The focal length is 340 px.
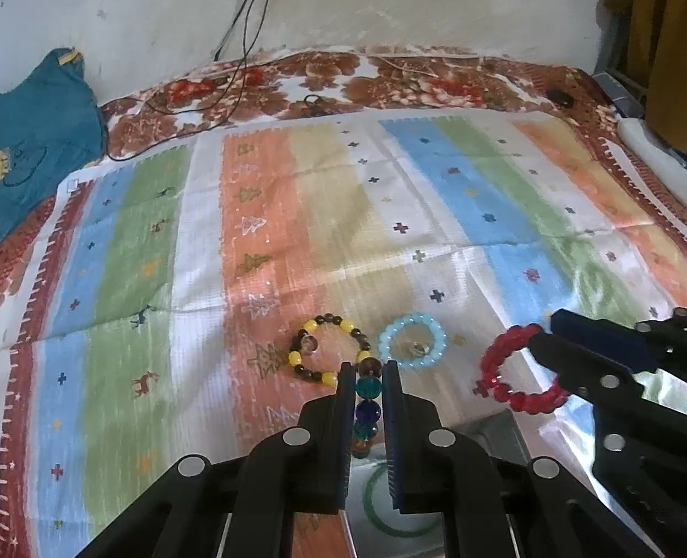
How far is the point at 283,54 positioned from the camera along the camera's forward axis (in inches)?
30.19

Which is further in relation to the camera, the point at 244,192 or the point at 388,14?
the point at 388,14

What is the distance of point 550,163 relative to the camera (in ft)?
1.914

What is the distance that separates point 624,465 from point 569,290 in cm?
37.4

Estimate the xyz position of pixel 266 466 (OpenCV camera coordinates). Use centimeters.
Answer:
(-1.8, 4.1, 6.6)

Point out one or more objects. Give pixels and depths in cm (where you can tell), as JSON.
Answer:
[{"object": "bed", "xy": [416, 76], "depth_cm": 75.6}, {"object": "pale blue bracelet", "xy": [413, 340]}, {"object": "yellow-and-dark bracelet", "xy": [326, 349]}, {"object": "striped cloth", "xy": [152, 280], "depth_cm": 37.5}, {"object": "green ring", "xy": [379, 521]}, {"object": "teal garment", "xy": [37, 131]}]

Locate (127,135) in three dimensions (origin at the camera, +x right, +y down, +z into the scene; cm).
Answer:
(-51.1, -33.8, 62.3)

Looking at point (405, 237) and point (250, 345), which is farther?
point (405, 237)

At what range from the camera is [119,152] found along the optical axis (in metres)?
0.594

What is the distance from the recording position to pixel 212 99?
2.274ft

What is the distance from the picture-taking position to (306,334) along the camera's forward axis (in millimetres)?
338

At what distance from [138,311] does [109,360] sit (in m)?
0.070

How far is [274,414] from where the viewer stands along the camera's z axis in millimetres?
281

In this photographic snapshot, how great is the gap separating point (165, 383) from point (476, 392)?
1.004 feet

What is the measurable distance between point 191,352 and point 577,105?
3.765 ft

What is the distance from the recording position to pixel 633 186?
571mm

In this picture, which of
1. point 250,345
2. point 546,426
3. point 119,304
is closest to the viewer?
point 546,426

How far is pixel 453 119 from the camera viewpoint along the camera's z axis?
2.199 feet
